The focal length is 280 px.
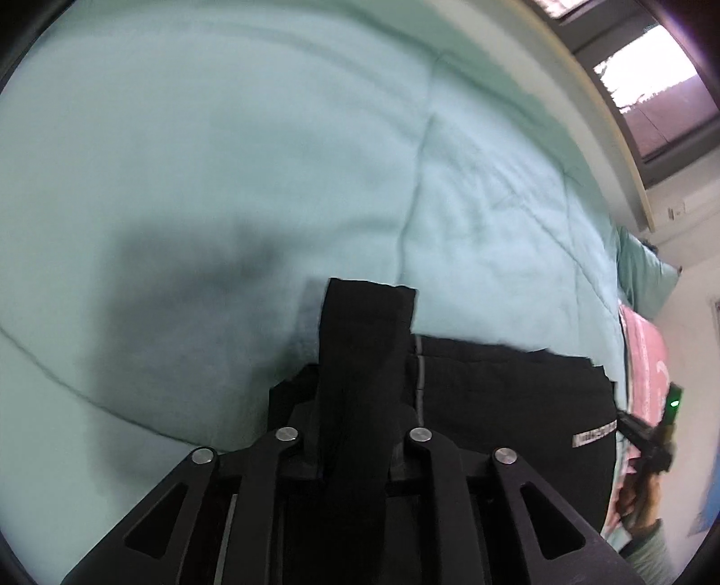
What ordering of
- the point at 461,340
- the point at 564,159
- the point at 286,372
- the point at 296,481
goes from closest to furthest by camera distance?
the point at 296,481 → the point at 286,372 → the point at 461,340 → the point at 564,159

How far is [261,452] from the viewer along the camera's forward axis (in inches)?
2.73

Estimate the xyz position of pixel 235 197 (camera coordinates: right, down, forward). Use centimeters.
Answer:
(-6.9, -5.9, 13.5)

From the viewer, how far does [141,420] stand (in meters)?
0.09

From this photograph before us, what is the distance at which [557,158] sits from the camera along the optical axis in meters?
0.43

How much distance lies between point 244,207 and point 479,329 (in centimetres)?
17.7

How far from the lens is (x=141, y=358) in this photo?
0.10 meters

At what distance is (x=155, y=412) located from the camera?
0.313 ft

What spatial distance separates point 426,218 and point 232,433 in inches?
7.40

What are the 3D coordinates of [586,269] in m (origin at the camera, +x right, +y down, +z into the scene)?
(0.392, -0.061, 0.364)

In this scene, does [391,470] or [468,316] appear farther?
[468,316]

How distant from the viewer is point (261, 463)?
0.07 metres

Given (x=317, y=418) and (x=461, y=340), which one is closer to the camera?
(x=317, y=418)

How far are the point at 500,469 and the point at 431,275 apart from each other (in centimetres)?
13.8

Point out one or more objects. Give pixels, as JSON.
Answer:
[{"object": "small white logo", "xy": [596, 434]}, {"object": "mint-green bed cover", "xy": [225, 158]}, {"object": "black garment", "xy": [495, 405]}, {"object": "window", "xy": [653, 77]}]

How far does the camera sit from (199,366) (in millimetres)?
111

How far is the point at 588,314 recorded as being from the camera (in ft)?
1.05

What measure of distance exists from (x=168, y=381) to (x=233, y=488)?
0.214 feet
